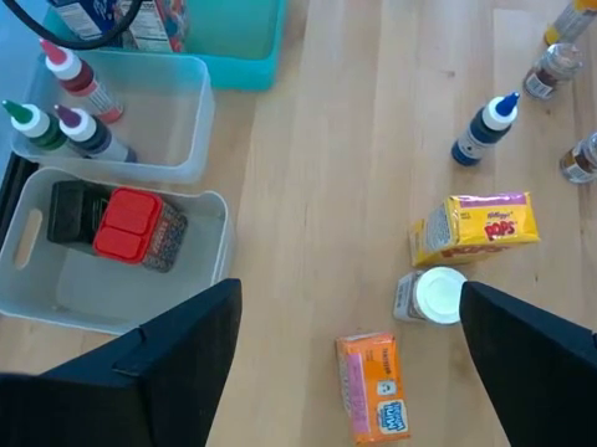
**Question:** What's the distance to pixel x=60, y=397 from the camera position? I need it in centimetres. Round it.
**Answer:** 4

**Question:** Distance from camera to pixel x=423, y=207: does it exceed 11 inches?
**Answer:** Yes.

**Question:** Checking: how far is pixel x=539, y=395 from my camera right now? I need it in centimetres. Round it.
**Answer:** 7

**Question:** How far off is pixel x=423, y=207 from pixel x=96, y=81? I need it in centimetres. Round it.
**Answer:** 37

